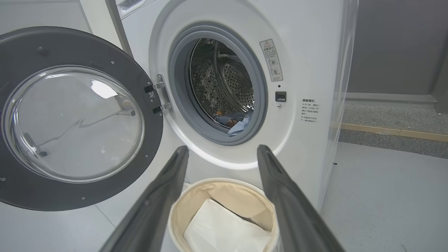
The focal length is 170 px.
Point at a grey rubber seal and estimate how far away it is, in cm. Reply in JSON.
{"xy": [204, 30], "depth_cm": 40.8}
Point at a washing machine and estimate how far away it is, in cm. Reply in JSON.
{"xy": [232, 67], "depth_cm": 80.3}
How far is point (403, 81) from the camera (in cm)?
89.3
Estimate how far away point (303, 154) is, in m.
0.388
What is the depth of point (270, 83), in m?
0.379
